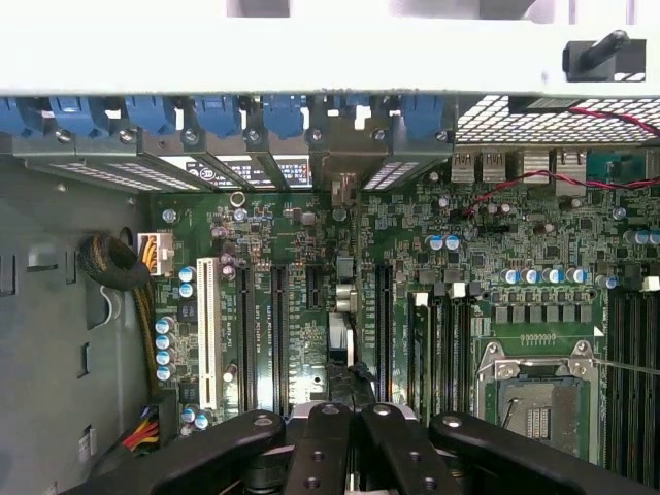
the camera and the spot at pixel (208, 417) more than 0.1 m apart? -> yes
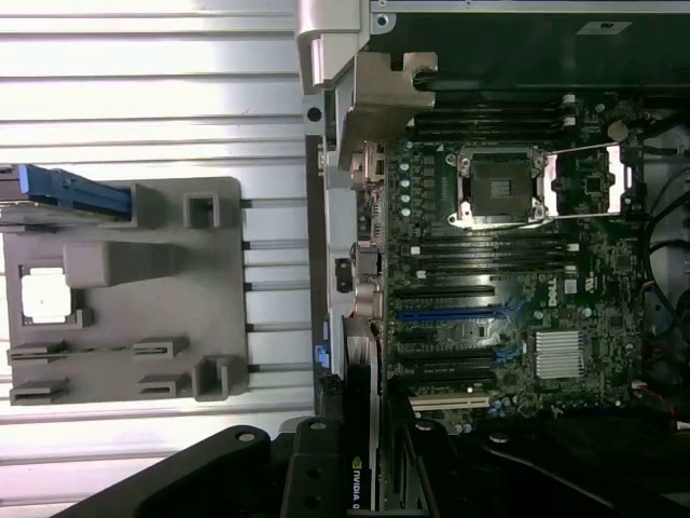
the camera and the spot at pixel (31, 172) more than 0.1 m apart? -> yes
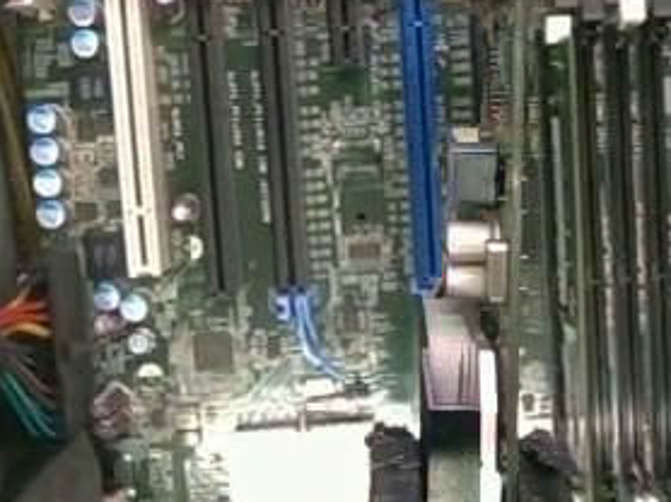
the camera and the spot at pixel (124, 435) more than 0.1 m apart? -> yes
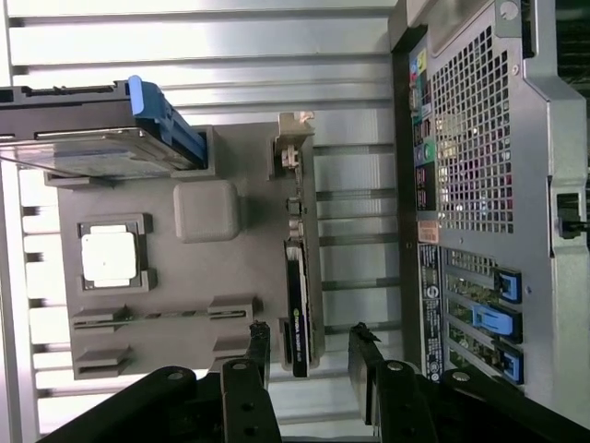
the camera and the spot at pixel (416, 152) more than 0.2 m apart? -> yes
